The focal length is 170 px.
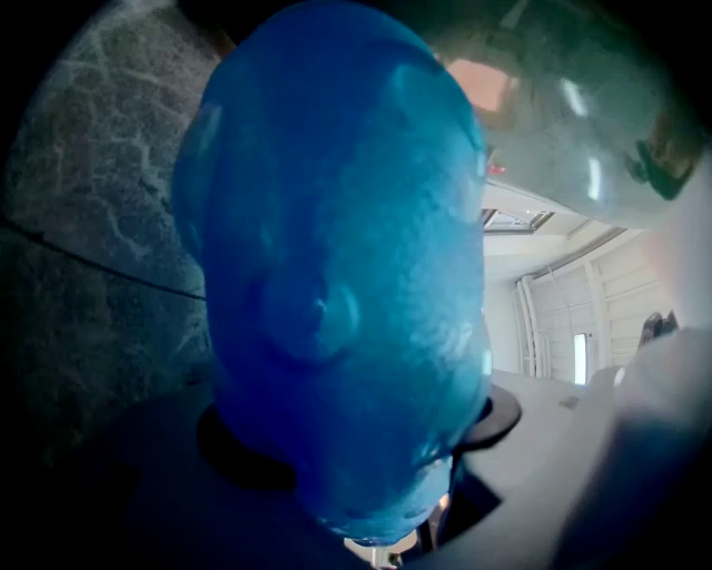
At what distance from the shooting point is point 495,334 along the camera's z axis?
2331 millimetres

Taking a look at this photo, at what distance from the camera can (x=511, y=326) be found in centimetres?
230.8
